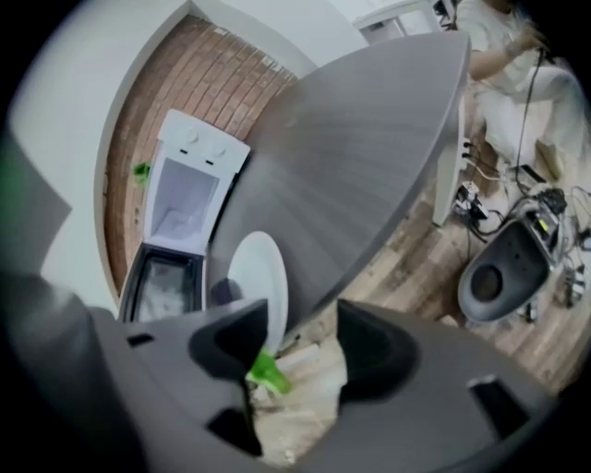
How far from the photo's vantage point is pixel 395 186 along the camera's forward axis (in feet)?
0.229

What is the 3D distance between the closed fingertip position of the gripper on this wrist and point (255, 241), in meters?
0.087

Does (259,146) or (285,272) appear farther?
(259,146)

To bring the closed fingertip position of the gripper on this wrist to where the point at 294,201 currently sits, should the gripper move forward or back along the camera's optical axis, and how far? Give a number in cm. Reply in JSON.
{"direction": "forward", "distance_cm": 3.5}

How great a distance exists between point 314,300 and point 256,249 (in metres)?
0.102

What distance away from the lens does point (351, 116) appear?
0.359 feet

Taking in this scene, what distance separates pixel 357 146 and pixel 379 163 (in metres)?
0.030

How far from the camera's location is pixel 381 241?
0.079 meters

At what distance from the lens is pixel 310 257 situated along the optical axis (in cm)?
10.6

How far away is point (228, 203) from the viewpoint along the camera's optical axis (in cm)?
40.6

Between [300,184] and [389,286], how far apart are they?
761 millimetres

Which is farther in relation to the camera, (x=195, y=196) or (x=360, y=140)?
(x=195, y=196)

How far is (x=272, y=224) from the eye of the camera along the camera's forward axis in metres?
0.162

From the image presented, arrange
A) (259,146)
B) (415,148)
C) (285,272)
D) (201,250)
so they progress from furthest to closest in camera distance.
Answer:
1. (201,250)
2. (259,146)
3. (285,272)
4. (415,148)

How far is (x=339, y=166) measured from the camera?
10.7 centimetres

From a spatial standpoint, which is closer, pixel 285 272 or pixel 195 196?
pixel 285 272

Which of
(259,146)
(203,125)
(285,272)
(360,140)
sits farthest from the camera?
(259,146)

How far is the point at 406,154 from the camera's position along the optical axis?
67 mm

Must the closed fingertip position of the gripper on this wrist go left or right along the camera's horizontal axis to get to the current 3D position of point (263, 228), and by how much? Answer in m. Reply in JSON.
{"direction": "left", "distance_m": 0.038}

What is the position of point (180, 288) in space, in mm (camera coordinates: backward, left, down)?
(-329, 354, 168)

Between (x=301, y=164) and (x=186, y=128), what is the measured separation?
0.331 m

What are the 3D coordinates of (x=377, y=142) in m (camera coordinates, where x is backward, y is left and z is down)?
(-0.084, -0.058, -0.067)

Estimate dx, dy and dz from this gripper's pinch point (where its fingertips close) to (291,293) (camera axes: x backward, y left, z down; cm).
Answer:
(-0.8, -0.1, -0.1)

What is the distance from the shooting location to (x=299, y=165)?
15.4cm

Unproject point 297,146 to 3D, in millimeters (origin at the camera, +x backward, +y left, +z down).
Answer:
(-171, 0, -118)

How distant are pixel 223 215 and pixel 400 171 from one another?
1.474ft
